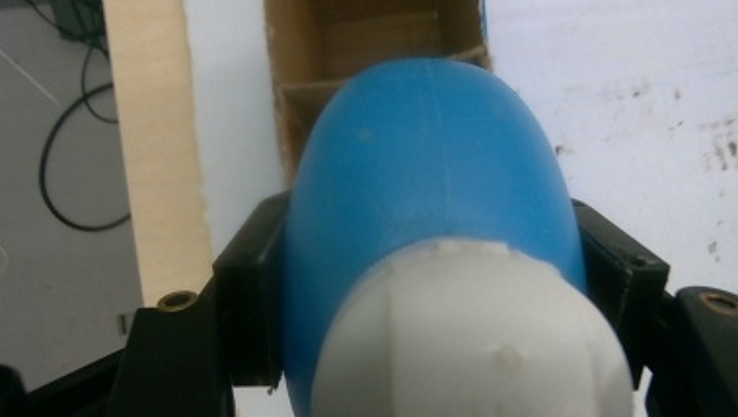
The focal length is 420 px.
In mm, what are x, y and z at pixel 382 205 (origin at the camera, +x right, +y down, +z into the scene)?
(2, 0, 72)

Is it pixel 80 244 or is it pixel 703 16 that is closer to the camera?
pixel 703 16

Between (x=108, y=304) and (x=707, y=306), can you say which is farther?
(x=108, y=304)

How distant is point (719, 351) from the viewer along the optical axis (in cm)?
6.0

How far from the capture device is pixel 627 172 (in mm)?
335

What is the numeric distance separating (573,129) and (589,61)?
57 millimetres

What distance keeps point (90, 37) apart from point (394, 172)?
4.297ft

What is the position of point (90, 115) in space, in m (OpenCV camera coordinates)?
(-0.721, -0.240, 1.103)

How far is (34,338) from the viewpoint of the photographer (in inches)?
44.61

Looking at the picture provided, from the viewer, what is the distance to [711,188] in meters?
0.33

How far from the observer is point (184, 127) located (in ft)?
1.29

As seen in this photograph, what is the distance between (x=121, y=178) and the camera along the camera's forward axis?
109.5cm

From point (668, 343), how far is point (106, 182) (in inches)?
49.78

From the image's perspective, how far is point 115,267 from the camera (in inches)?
43.39

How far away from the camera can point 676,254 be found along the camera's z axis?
332 mm

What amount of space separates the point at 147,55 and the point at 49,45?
0.99 meters

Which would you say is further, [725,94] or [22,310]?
[22,310]
